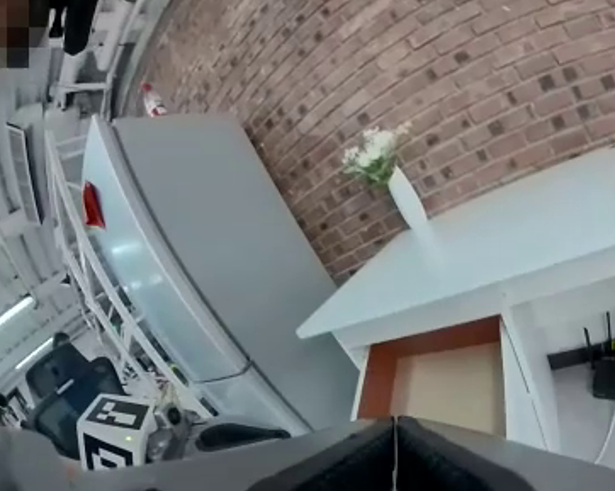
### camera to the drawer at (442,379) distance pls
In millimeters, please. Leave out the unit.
409

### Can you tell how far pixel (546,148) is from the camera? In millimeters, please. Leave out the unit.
521

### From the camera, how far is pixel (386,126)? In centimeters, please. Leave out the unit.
80.6

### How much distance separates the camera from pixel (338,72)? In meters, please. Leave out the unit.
0.841

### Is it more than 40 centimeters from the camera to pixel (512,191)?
yes

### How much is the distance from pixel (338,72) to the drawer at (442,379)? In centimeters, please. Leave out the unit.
98.3

